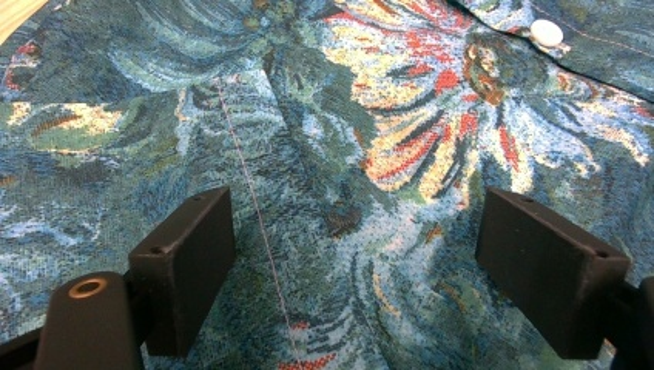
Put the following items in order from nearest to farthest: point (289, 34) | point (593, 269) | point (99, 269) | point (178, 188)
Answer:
point (593, 269) < point (99, 269) < point (178, 188) < point (289, 34)

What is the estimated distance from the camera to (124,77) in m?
0.128

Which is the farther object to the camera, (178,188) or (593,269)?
(178,188)

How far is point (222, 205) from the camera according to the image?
8.3 centimetres

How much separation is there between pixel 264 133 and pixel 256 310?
59 millimetres

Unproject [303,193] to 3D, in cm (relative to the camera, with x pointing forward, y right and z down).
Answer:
(11.1, -0.8, 0.3)

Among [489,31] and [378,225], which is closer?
[378,225]

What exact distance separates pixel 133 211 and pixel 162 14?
0.085m

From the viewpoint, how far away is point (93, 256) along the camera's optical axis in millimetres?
96

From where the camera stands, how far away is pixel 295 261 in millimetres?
104

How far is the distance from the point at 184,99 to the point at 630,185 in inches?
6.21

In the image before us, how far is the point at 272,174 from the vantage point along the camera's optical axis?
0.114m

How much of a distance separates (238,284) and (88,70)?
0.107 m

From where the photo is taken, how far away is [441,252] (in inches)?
4.09

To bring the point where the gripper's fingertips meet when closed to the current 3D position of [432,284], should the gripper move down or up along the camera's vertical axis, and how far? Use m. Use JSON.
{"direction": "down", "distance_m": 0.022}

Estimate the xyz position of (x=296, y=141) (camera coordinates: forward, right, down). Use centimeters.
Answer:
(11.8, -1.1, -1.6)

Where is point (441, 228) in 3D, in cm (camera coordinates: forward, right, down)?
(10.6, 3.7, 1.4)

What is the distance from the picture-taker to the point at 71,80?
128 millimetres

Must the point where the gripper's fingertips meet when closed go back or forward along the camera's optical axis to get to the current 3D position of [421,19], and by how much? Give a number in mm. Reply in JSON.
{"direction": "forward", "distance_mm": 21}

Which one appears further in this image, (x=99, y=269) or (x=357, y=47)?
(x=357, y=47)

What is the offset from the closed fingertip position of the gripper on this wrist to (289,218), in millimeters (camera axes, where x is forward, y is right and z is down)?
(-5, -22, 3)

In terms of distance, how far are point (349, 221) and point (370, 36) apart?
76 mm

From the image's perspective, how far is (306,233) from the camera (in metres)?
0.106

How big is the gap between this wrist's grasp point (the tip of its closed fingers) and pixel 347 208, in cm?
0.5

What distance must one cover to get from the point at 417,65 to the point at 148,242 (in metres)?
0.109

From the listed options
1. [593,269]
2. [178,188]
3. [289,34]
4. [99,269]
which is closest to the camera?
[593,269]

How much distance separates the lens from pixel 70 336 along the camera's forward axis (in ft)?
0.161
